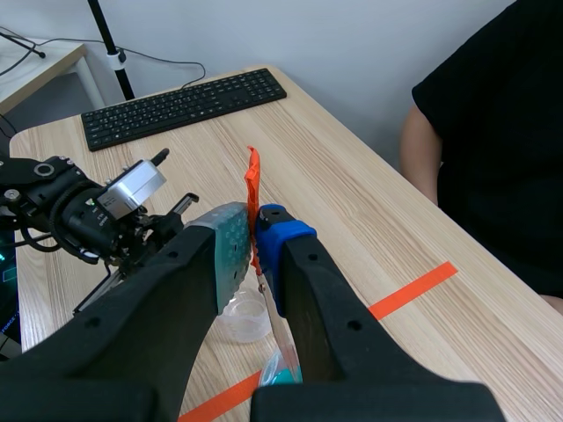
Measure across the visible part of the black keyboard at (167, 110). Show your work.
True size ≈ 41.7 cm
Edge pixels: (85, 133), (277, 81)
Size in pixels = √((277 − 85)² + (133 − 81)²) = 199 px
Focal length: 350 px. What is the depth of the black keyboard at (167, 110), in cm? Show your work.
Distance = focal length × true size ÷ size in pixels = 350 × 41.7 ÷ 199 = 73.3 cm
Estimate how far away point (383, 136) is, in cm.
97.1
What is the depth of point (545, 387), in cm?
38.6
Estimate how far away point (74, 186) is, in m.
0.328
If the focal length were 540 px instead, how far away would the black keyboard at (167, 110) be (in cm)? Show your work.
Distance = focal length × true size ÷ size in pixels = 540 × 41.7 ÷ 199 = 113.2 cm
